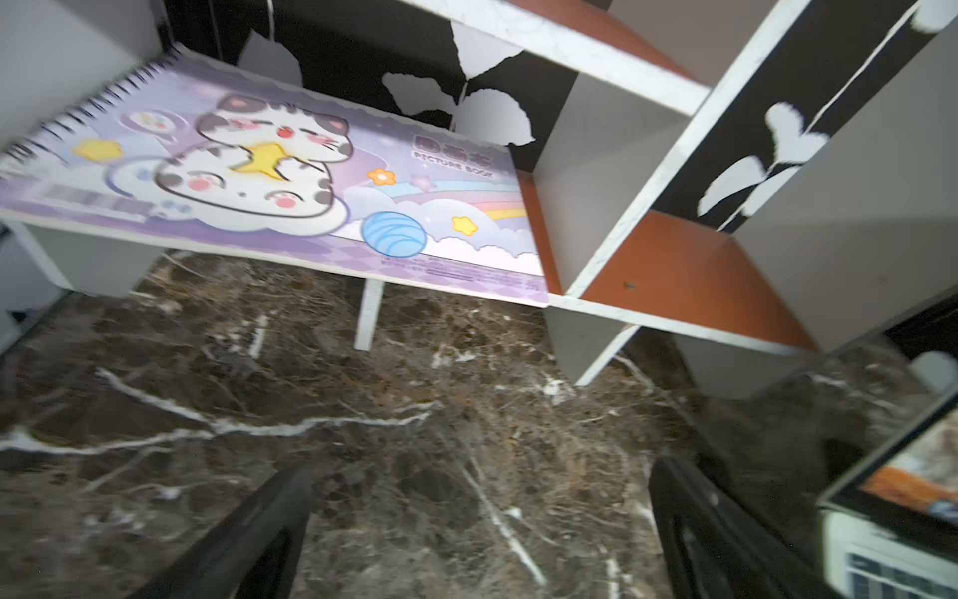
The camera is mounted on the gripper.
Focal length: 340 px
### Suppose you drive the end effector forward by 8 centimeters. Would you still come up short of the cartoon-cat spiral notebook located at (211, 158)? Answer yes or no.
yes

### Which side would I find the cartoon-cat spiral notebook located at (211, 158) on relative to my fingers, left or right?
The cartoon-cat spiral notebook located at (211, 158)? left.

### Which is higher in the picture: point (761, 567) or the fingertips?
In the picture, the fingertips appear higher than point (761, 567).

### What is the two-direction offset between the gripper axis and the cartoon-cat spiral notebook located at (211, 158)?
Move 15.5 centimeters left and 6.3 centimeters up.

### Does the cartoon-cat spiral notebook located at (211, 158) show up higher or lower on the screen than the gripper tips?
In the image, the cartoon-cat spiral notebook located at (211, 158) appears higher than the gripper tips.

